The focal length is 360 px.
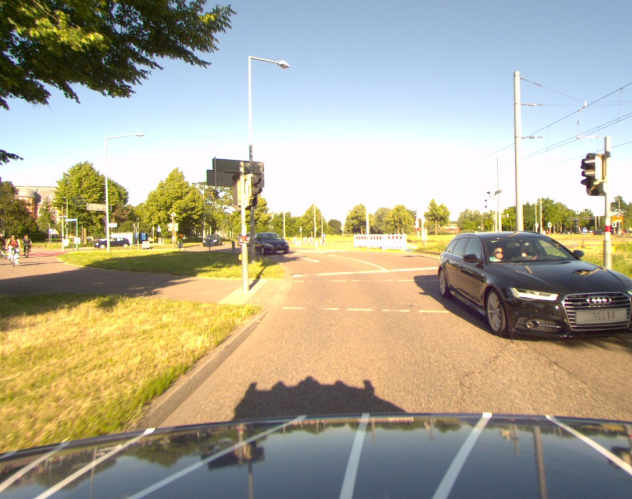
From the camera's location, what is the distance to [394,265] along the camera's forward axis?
50.7 feet

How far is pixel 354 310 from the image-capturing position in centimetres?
750

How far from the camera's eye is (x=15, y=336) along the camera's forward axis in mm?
6624

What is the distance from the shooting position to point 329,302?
849 centimetres

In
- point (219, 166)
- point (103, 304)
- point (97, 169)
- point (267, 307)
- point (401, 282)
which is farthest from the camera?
point (97, 169)

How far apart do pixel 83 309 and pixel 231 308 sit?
3.34 m

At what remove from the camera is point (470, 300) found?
19.0ft

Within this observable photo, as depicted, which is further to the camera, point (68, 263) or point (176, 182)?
point (176, 182)

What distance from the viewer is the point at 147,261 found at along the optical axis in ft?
71.8

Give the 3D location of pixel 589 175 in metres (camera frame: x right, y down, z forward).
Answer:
(6.03, -1.60, 7.03)

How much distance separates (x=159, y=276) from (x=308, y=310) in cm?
955

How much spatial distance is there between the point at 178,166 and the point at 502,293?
6262cm

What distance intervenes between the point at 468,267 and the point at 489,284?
104 centimetres

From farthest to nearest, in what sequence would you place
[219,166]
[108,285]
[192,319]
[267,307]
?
[219,166] → [108,285] → [267,307] → [192,319]

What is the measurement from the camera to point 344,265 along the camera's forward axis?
53.9 feet

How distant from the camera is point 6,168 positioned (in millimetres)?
9482

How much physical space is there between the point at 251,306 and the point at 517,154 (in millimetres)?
14006

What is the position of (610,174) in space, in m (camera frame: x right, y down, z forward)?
(6.49, -1.64, 6.95)

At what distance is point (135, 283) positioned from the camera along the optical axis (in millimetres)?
13618

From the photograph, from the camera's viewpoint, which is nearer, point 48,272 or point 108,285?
point 108,285

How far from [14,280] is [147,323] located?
10858 millimetres

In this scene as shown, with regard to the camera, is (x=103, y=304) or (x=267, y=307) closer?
(x=267, y=307)

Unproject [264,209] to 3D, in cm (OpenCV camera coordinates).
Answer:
(-1017, -863, 7805)
